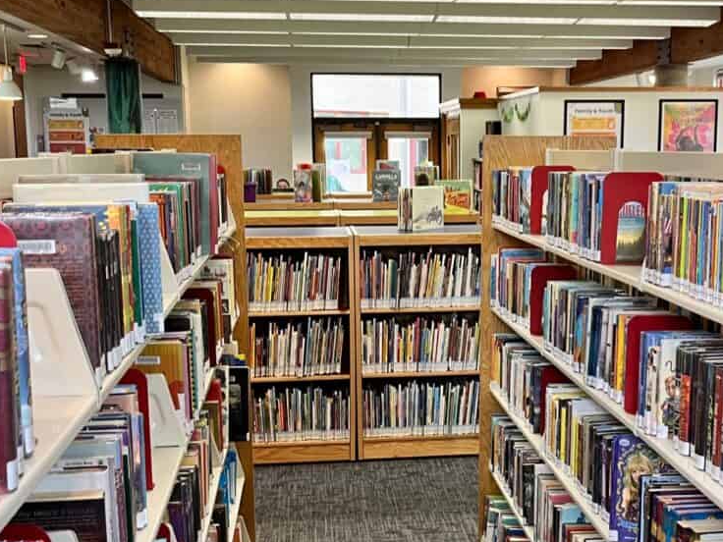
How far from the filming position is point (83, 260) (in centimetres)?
134

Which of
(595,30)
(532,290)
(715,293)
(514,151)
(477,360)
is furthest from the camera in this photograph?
(595,30)

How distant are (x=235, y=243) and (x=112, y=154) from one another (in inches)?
35.0

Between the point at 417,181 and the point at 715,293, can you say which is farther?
the point at 417,181

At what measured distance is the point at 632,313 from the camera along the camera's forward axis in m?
2.24

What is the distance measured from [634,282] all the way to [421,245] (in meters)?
3.04

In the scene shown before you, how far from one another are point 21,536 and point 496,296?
274cm

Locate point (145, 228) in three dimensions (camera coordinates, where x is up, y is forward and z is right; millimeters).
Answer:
(89, 1729, -450)

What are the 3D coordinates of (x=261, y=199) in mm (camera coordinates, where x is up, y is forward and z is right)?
(781, 9006, -1090)

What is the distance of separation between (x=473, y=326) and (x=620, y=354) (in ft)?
9.38

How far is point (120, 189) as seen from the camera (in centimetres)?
192

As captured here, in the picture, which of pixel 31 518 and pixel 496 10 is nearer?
pixel 31 518

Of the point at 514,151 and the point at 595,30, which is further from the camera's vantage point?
the point at 595,30

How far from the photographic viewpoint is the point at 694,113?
31.8 feet

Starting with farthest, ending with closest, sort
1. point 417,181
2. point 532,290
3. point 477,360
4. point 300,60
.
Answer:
point 300,60
point 417,181
point 477,360
point 532,290

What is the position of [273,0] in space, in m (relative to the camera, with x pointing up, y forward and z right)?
(2.27, 6.88, -0.74)

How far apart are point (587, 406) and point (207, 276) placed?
158 centimetres

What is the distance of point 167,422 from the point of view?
219 centimetres

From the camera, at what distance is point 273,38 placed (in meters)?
9.57

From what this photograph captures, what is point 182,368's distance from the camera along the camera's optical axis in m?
2.27

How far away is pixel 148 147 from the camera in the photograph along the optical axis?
158 inches

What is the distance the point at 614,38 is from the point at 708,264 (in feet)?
27.5

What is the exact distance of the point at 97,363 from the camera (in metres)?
1.36
